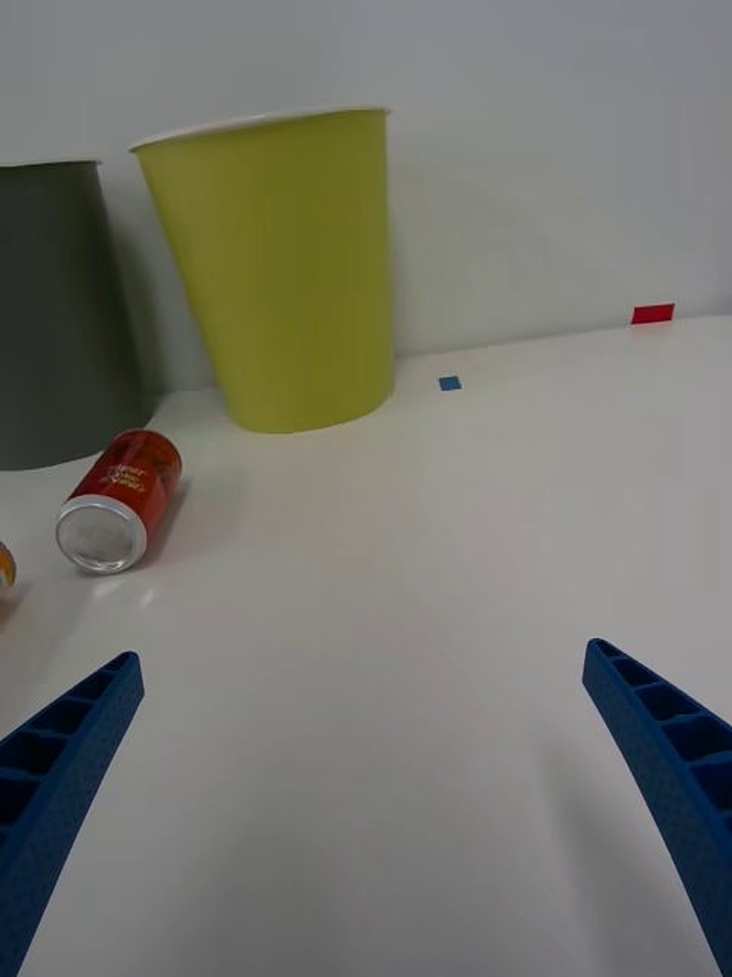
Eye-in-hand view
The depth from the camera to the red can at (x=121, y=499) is 33.8 centimetres.
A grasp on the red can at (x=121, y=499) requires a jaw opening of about 5.3 centimetres.
